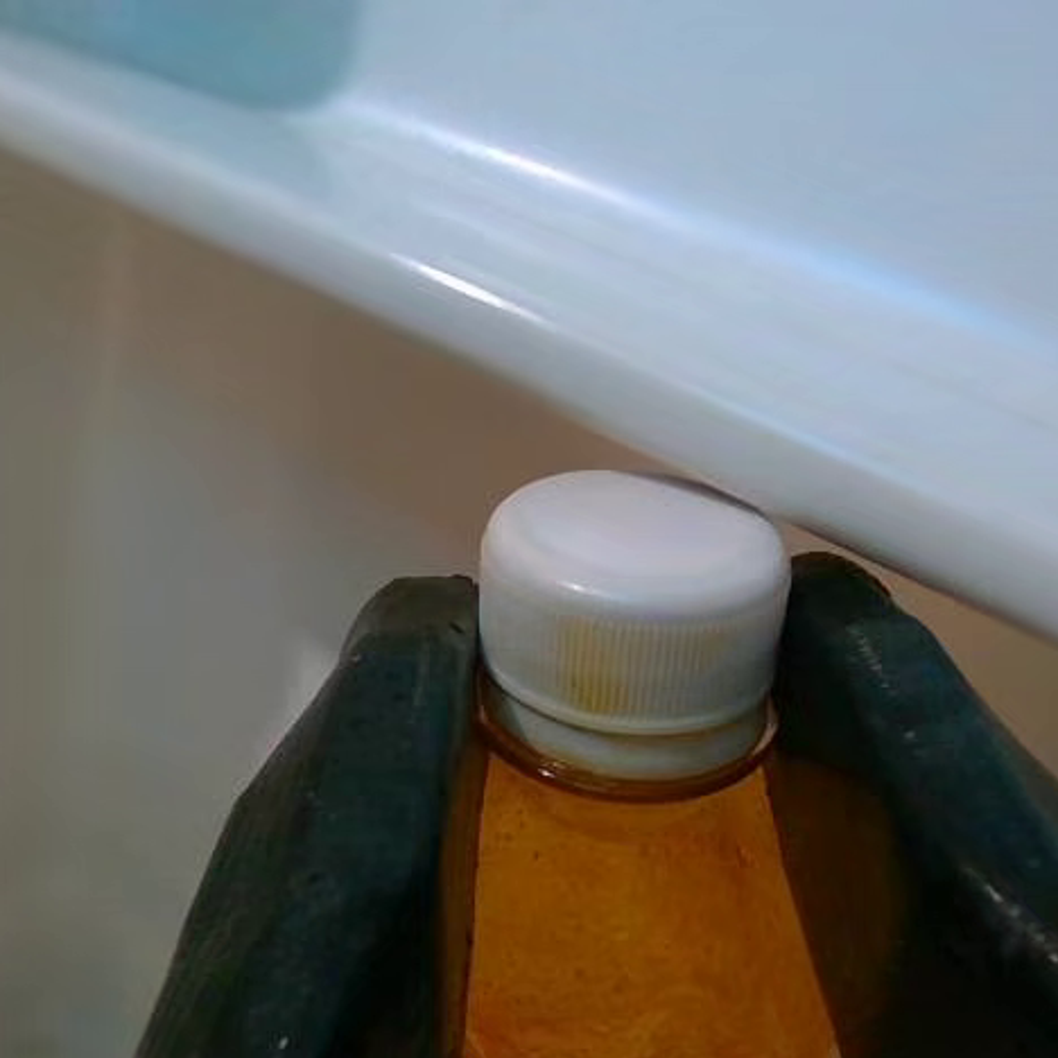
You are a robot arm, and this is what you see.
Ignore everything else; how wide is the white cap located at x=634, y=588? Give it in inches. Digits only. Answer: 1.0
